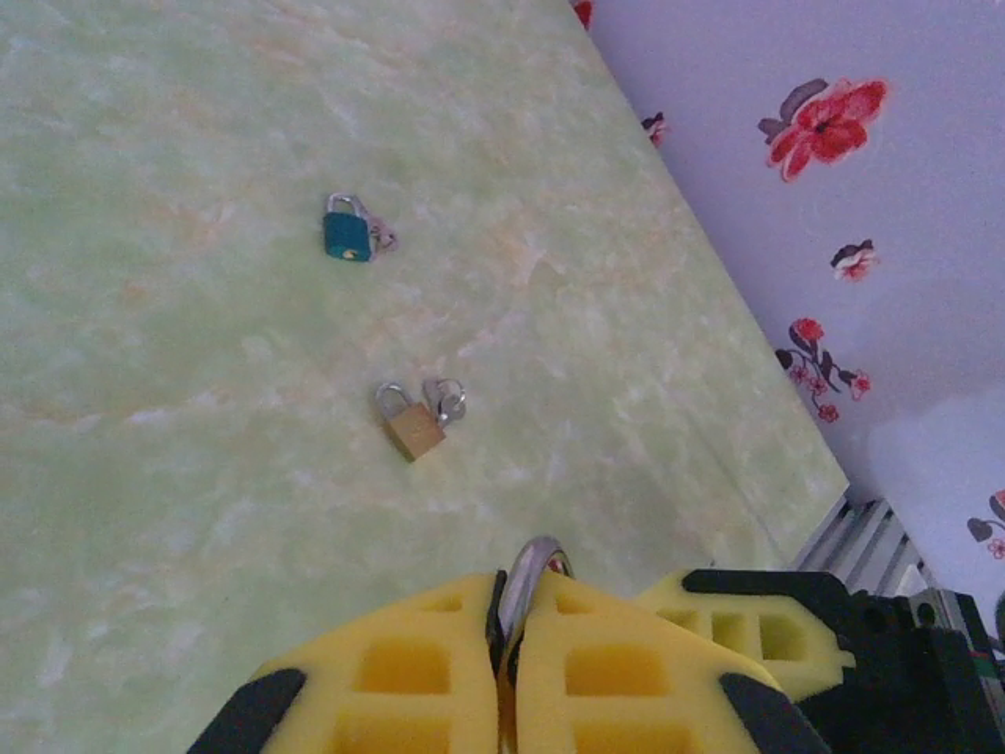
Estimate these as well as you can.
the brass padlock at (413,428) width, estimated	25 mm.
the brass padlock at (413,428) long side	44 mm.
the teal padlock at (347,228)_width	26 mm.
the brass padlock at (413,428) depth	319 mm.
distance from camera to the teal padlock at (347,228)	348 mm.
